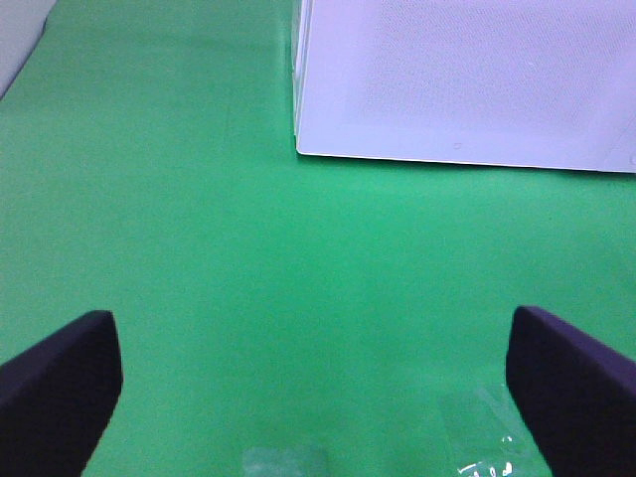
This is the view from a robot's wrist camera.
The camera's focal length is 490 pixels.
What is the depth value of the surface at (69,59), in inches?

25.0 inches.

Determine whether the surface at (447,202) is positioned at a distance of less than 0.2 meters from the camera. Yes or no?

No.

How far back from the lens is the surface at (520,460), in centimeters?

34.1 centimeters.

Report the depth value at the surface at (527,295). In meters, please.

0.436 meters.

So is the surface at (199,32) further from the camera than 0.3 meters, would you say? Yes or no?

Yes.

